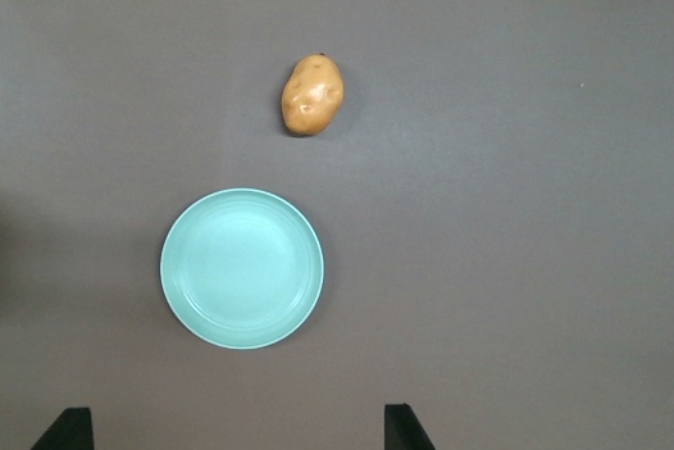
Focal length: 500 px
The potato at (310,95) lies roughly 44.6cm from the fingertips.
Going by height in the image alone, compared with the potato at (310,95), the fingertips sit lower.
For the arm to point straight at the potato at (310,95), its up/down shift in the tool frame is 15.3cm up.
